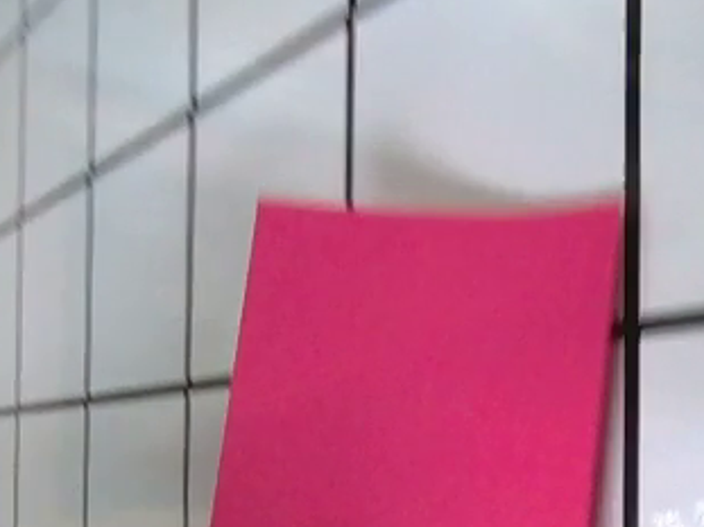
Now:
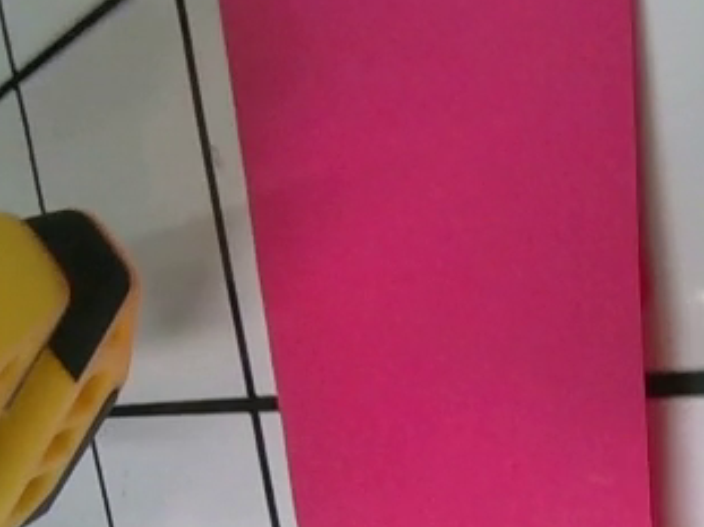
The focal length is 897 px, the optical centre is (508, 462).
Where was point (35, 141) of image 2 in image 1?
[192, 438]
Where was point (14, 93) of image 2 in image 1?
[183, 396]
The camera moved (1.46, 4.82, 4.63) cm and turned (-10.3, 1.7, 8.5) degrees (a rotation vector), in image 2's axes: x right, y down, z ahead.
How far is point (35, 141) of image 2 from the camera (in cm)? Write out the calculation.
In image 1: (192, 438)
Lens distortion: small
Without the rotation = (192, 438) rotated by (10.3, -1.7, -8.5) degrees = (144, 324)
Shift in y = 324 − 141 = 183 px
Pixels from centre = 324 − 462 = -138 px
Depth = (focal length × move down − pixels from centre × move ahead) ÷ shift = (897 × 4.82 − (-138) × 4.63) ÷ 183 = (4323.54 − (-638.94)) ÷ 183 = 4962.48 ÷ 183 = 27.1 cm
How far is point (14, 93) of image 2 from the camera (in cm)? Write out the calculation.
In image 1: (183, 396)
Lens distortion: small
Without the rotation = (183, 396) rotated by (10.3, -1.7, -8.5) degrees = (125, 282)
Shift in y = 282 − 93 = 189 px
Pixels from centre = 282 − 462 = -180 px
Depth = (focal length × move down − pixels from centre × move ahead) ÷ shift = (897 × 4.82 − (-180) × 4.63) ÷ 189 = (4323.54 − (-833.4)) ÷ 189 = 5156.94 ÷ 189 = 27.3 cm
